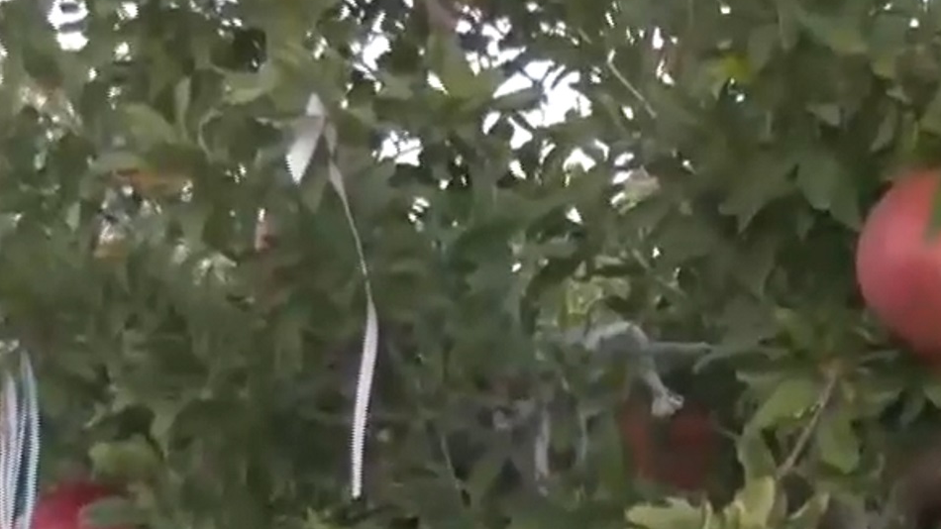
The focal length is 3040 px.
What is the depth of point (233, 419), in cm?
141.9
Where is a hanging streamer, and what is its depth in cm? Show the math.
Pixel: (371, 314)
Edge pixels: (314, 94), (363, 494)
Size in pixels = sqrt((363 - 314)**2 + (494 - 94)**2) = 403 px
Real size ~ 17.1 cm
Distance = focal length * real size / size in pixels = 3040 * 17.1 / 403 = 129.0 cm
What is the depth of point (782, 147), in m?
1.231
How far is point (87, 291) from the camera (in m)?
1.428
